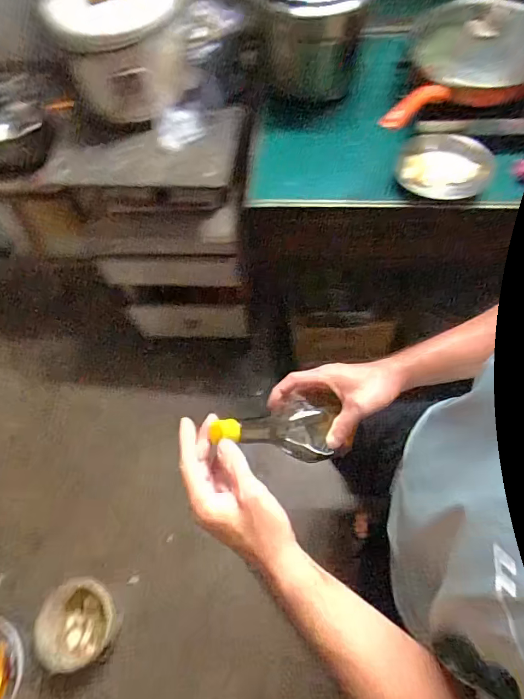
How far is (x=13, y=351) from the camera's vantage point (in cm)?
184.2

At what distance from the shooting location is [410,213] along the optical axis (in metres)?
0.951

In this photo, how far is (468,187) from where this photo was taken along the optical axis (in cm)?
91.1

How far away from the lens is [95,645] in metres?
1.354

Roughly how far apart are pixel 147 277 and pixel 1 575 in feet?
3.587

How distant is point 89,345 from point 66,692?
1.118m

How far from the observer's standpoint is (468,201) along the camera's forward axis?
2.956ft

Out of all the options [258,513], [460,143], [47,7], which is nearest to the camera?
[258,513]

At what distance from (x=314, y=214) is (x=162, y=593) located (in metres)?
1.278

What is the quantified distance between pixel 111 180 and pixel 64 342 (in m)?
0.836

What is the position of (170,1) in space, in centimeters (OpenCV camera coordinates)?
(-23.6, -90.3, 112.1)

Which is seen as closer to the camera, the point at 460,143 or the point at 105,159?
the point at 460,143

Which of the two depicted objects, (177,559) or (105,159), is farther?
(177,559)

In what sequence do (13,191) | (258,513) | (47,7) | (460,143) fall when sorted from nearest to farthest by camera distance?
(258,513)
(460,143)
(47,7)
(13,191)

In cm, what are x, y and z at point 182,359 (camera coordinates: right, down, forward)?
(-31.1, 3.7, 169.0)

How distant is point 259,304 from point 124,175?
1.956 ft

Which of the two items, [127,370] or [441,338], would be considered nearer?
[441,338]

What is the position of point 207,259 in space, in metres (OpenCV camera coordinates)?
(-0.162, -0.268, 1.288)

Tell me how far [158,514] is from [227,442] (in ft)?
4.301

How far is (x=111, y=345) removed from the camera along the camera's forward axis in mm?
1627

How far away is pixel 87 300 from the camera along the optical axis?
1.547 meters

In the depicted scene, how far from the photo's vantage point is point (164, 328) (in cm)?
159.9

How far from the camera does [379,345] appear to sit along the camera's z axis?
1.421 meters
